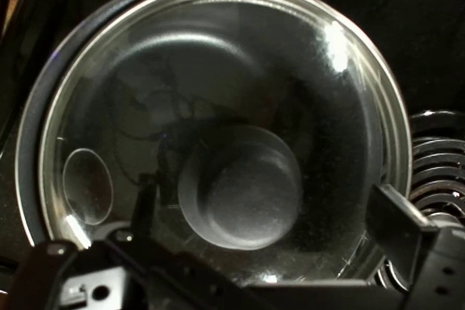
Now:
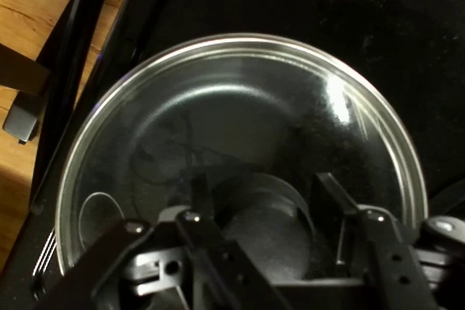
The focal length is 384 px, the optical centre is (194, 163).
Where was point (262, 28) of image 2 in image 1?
out of view
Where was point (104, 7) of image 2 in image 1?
out of view
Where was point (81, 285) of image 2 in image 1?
on the gripper
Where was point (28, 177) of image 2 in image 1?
out of view
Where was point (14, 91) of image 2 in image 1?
out of view
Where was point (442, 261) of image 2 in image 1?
on the gripper
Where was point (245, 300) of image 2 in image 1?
on the gripper
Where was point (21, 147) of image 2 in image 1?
out of view
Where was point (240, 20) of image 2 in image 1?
out of view
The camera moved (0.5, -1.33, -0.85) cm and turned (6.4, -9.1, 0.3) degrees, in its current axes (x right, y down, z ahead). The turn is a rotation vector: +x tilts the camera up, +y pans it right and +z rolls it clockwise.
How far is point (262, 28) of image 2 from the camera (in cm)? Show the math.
Match in image 1: out of view, so can't triangulate
Estimated depth ≈ 29.2 cm
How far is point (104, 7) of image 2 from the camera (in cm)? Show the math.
Match in image 1: out of view, so can't triangulate
Estimated depth ≈ 37.0 cm
